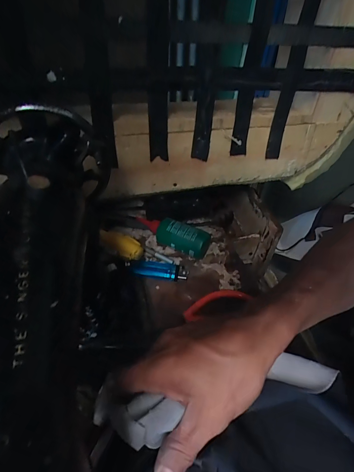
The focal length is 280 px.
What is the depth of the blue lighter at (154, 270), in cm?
38.8
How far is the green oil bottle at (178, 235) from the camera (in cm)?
41.6
